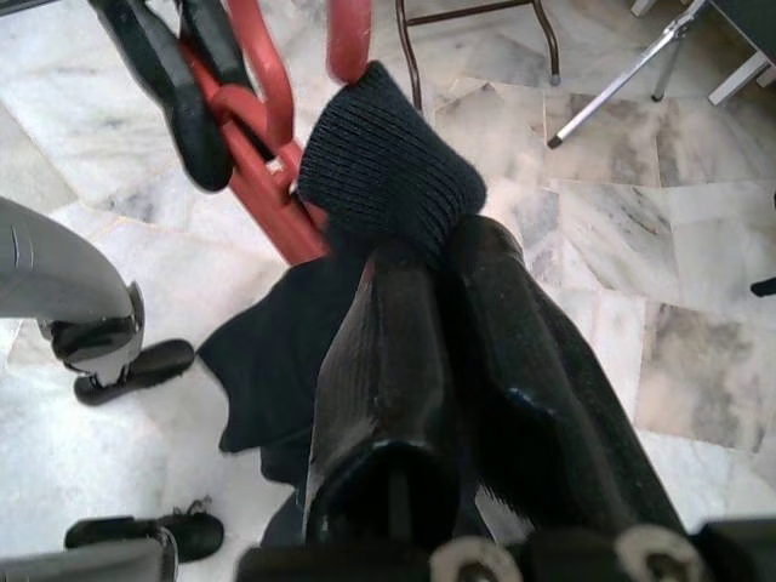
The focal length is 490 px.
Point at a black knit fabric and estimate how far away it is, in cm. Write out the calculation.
Location: (386, 181)
Edges: (344, 227), (428, 127)
Span in pixels = √((428 - 344)² + (227 - 127)²) = 131 px
Physical span ≈ 2.3 cm
Distance = focal length × physical span / span in pixels = 490 × 2.3 / 131 = 8.6 cm
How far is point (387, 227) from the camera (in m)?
0.085
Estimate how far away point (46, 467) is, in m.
0.775
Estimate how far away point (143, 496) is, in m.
0.777
